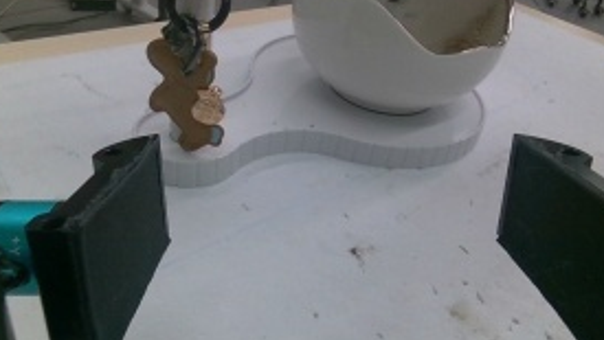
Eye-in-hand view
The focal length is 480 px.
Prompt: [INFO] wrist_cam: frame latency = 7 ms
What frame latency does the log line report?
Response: 7 ms

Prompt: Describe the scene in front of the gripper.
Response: A white tabletop with dark specks and marks holds a low, wavy-edged white platform. A rounded bowl-like object with an uneven rim sits on the platform, and a small brown figure hangs at its left side. Two dark gripper fingers come in from the left and right, with part of a teal object behind the left one.

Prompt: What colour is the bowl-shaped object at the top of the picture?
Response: White

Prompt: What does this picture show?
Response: It shows a gripper's view of a marked white table with a bowl-shaped object and a small brown hanging figure on or by a wavy white platform.

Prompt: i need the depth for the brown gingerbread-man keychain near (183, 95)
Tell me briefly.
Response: Maybe 22.9 centimetres.

